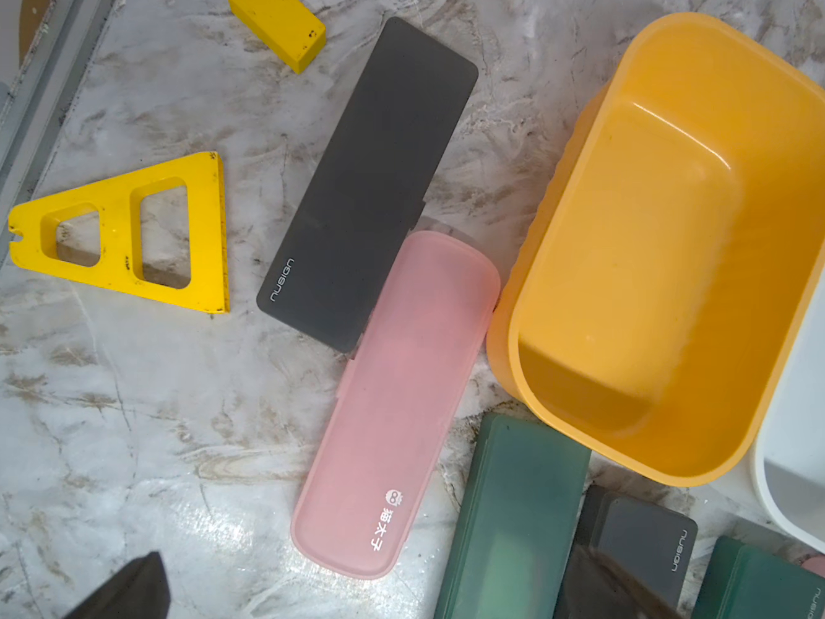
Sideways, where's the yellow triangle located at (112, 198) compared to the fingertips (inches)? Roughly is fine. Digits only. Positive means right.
-6
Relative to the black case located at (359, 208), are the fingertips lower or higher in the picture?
lower
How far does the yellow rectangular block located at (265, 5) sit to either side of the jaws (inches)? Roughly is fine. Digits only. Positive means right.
-3
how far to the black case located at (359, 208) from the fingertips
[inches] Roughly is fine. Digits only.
8
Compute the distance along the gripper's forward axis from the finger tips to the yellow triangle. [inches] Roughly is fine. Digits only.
8
